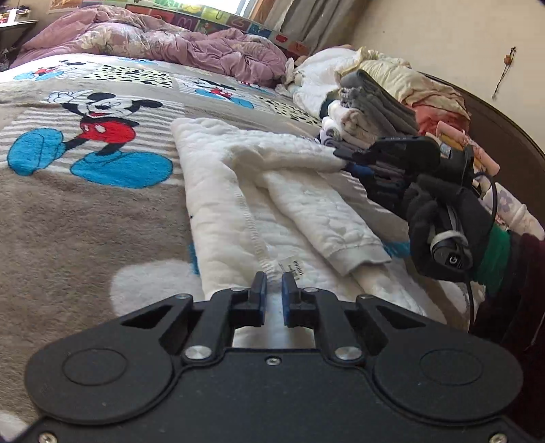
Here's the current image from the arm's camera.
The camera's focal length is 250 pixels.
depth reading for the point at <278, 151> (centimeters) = 27
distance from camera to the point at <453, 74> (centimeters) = 99
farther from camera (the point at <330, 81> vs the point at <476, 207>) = point at <330, 81>
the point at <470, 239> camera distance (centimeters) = 19
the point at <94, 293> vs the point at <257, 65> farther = point at <257, 65>
